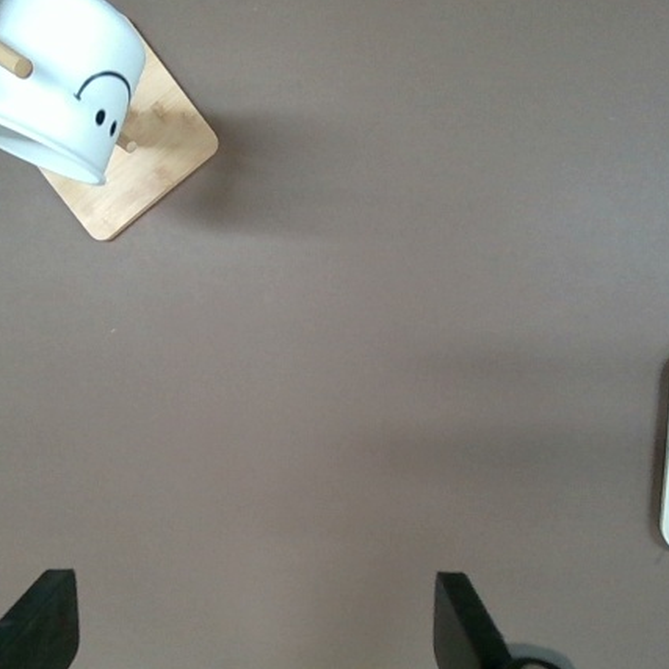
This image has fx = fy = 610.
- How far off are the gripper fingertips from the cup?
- 11.1 inches
